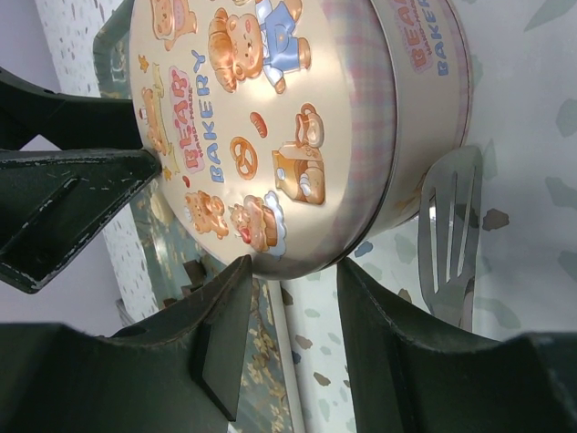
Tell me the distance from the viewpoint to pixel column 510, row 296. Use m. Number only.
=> 0.143
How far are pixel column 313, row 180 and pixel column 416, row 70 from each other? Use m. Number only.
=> 0.046
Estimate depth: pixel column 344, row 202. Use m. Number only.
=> 0.111
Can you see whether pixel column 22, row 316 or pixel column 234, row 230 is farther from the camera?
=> pixel column 22, row 316
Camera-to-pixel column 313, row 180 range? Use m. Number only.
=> 0.115
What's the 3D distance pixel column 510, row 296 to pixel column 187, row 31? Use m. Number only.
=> 0.164
